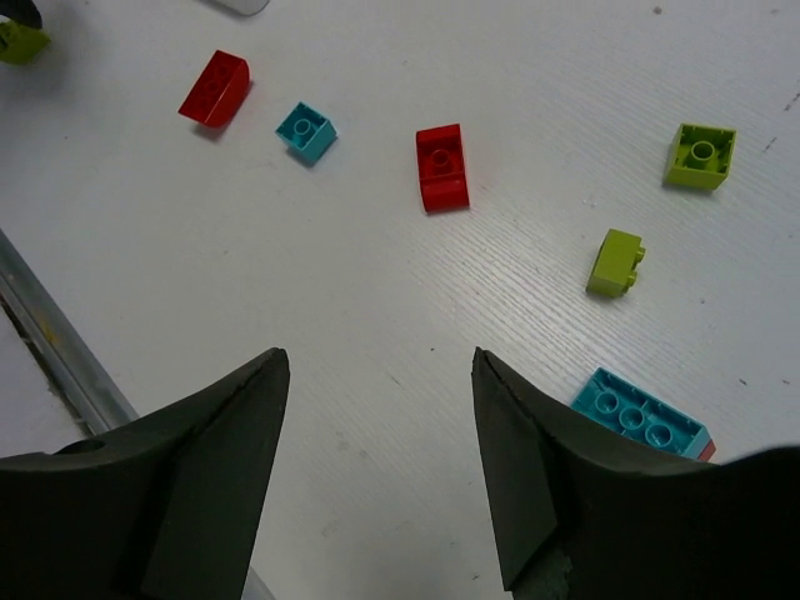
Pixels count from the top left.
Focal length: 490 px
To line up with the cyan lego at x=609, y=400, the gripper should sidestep right.
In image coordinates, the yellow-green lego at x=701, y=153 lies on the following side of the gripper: right.
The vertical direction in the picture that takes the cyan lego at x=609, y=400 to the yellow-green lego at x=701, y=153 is up.
